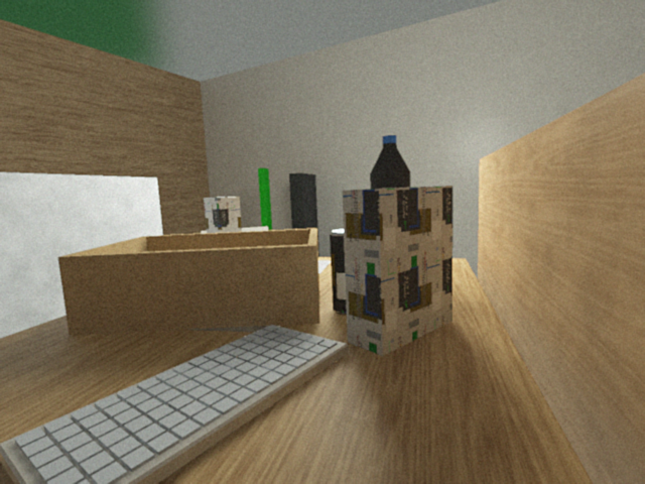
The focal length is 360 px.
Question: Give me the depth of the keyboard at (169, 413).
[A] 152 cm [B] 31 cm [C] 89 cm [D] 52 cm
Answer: B

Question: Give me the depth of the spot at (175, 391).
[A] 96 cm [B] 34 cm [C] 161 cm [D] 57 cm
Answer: B

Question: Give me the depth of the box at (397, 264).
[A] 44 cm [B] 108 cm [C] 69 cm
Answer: A

